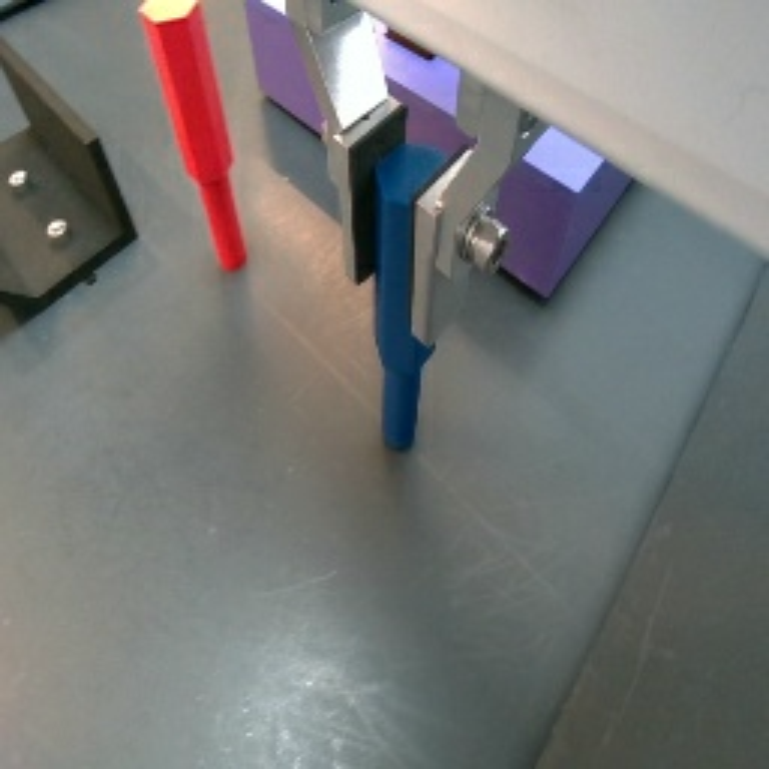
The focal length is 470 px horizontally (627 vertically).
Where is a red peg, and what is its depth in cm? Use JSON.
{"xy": [175, 31], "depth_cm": 17.6}
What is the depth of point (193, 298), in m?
0.247
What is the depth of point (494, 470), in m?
0.201
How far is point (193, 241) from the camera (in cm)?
26.6
